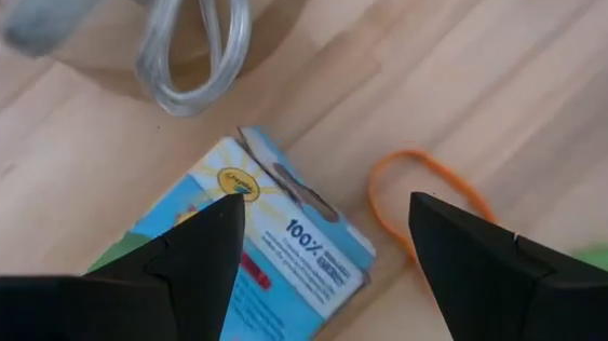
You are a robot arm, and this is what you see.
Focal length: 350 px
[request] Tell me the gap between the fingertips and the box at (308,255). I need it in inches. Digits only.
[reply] 0.9
